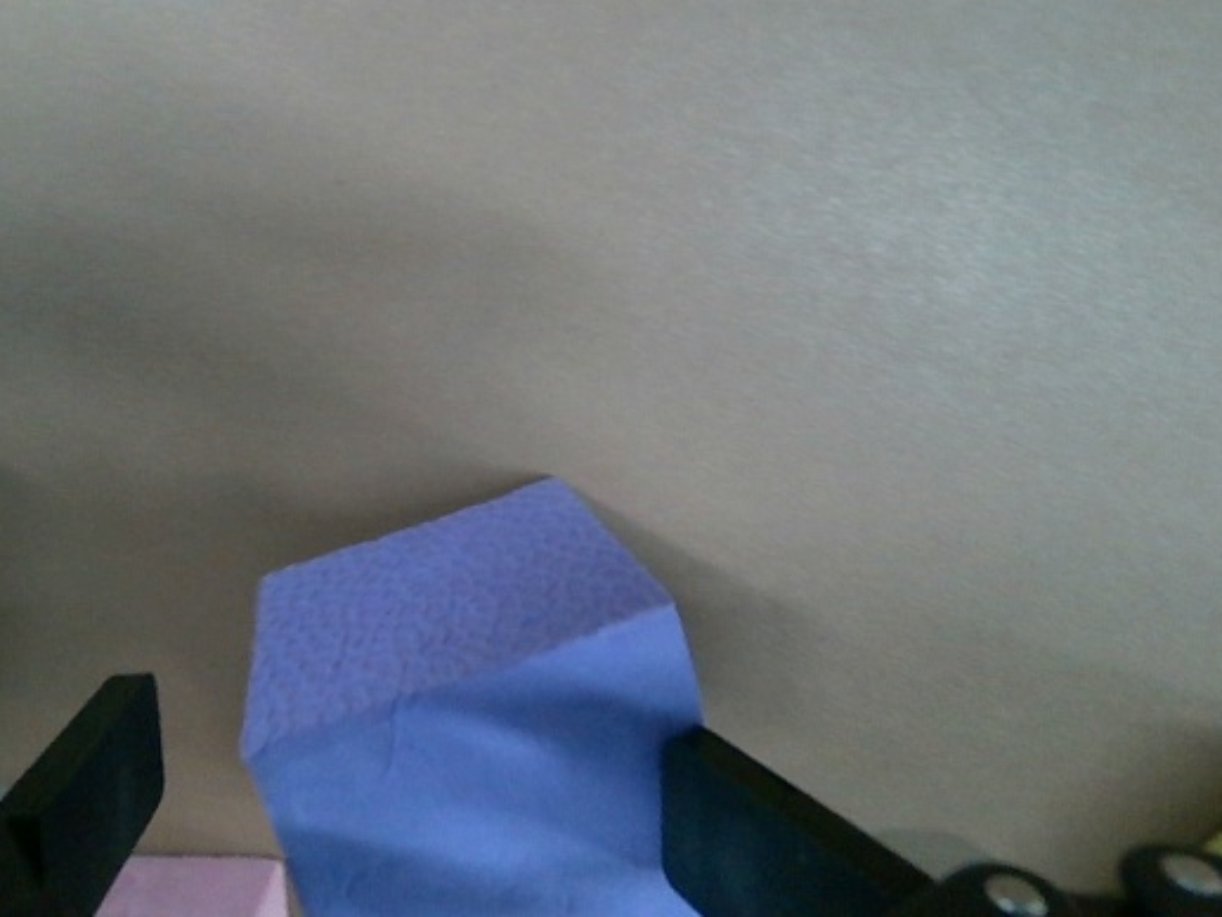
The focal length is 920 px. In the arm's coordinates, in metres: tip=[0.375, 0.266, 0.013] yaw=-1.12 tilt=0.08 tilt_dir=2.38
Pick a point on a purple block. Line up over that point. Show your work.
Purple block: pixel (471, 686)
Spot straight below the gripper: (430, 686)
Error right in the picture ≈ 0.011 m
Error up in the picture ≈ 0.021 m
Picture right, in the arm's axes = (cos(yaw), sin(yaw)) = (cos(-1.12), sin(-1.12)) = (0.436, -0.900)
Picture up, in the arm's axes = (-sin(yaw), cos(yaw)) = (0.900, 0.436)
Move = error right × picture right + error up × picture up = 0.011 × (0.436, -0.900) + 0.021 × (0.900, 0.436) = (0.024, -0.001) m
New position = tip + move = (0.375, 0.266) + (0.024, -0.001) = (0.399, 0.265) m
Length of the move = √(0.024² + (-0.001)²) = 0.024 m
Lined up to begin with (within 0.02 m)? 0.024 ≥ 0.02, so no
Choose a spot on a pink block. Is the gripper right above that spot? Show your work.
Pink block: pixel (218, 875)
Spot straight below the gripper: (430, 686)
Error right in the picture ≈ -0.047 m
Error up in the picture ≈ -0.052 m
Picture right, in the arm's axes = (cos(yaw), sin(yaw)) = (cos(-1.12), sin(-1.12)) = (0.436, -0.900)
Picture up, in the arm's axes = (-sin(yaw), cos(yaw)) = (0.900, 0.436)
Move = error right × picture right + error up × picture up = -0.047 × (0.436, -0.900) + (-0.052) × (0.900, 0.436) = (-0.067, 0.020) m
New position = tip + move = (0.375, 0.266) + (-0.067, 0.020) = (0.308, 0.286) m
Length of the move = √((-0.067)² + 0.020²) = 0.070 m
Lined up (within 0.02 m)? 0.070 ≥ 0.02, so no
